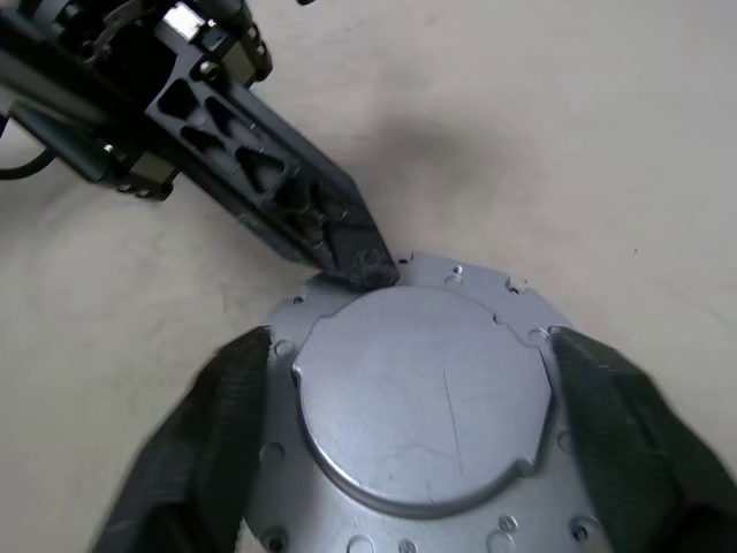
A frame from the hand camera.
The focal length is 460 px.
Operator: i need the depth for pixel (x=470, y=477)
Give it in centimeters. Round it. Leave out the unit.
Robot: 8
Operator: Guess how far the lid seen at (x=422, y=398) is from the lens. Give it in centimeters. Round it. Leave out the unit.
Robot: 9
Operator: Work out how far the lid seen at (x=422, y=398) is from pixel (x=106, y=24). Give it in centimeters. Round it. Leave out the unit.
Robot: 10
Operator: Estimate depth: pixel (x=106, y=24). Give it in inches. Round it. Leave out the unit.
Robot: 4
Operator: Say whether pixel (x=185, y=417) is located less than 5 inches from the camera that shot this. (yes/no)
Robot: yes
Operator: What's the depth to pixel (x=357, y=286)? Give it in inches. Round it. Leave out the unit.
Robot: 5
